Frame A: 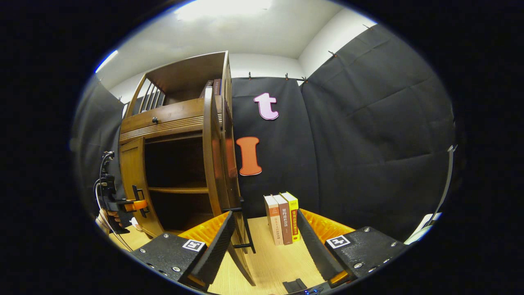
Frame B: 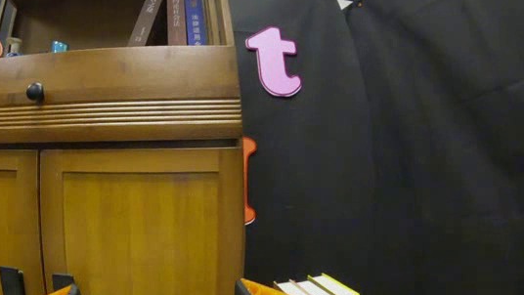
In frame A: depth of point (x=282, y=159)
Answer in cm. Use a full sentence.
From the look of it, point (x=282, y=159) is 103.0 cm from the camera.

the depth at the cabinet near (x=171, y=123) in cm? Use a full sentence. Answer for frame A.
The range from the camera to the cabinet near (x=171, y=123) is 40.9 cm.

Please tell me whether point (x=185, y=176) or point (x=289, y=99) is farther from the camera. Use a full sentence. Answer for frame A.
Of point (x=185, y=176) and point (x=289, y=99), the more remote from the camera is point (x=289, y=99).

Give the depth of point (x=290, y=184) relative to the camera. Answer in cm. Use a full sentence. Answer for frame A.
From the look of it, point (x=290, y=184) is 100.4 cm from the camera.

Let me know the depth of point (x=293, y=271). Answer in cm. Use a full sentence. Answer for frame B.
Seen from the camera, point (x=293, y=271) lies at a depth of 102.8 cm.

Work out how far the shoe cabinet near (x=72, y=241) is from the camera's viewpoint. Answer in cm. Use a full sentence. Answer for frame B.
The distance from the camera to the shoe cabinet near (x=72, y=241) is 36.1 cm.

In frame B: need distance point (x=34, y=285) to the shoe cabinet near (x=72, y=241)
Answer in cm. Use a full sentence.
As the crow flies, point (x=34, y=285) to the shoe cabinet near (x=72, y=241) is 10.9 cm.

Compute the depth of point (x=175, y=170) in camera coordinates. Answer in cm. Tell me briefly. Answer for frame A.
Along the camera's viewing axis, point (x=175, y=170) is 73.6 cm out.

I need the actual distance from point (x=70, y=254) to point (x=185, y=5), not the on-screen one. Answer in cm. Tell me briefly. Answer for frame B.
The distance from point (x=70, y=254) to point (x=185, y=5) is 65.5 cm.

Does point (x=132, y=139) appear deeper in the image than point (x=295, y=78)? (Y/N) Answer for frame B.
N

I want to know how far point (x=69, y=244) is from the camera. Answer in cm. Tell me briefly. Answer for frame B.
From the lens, point (x=69, y=244) is about 36.0 cm away.

